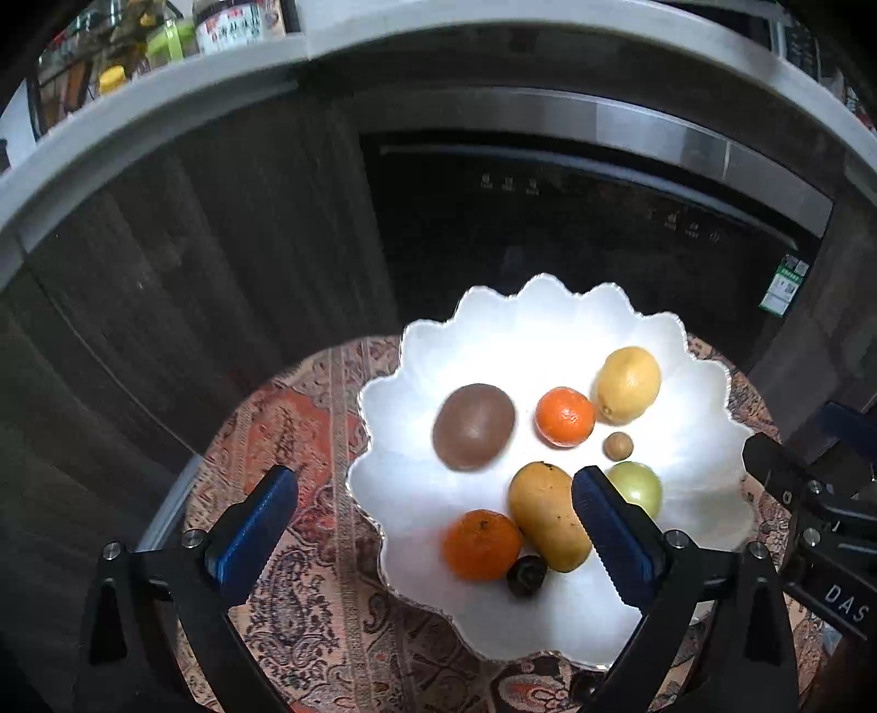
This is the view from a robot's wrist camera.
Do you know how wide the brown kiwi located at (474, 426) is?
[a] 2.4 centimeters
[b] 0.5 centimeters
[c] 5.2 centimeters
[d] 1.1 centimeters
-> c
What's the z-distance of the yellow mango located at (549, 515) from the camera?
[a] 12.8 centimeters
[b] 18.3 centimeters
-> b
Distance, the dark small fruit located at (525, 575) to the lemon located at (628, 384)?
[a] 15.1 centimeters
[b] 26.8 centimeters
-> a
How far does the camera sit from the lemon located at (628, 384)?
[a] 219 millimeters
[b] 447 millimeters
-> a
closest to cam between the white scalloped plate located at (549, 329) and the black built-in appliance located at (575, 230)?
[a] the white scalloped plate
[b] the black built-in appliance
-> a
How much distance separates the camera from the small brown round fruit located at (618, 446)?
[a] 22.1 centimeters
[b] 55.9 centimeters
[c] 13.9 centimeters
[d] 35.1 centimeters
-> a
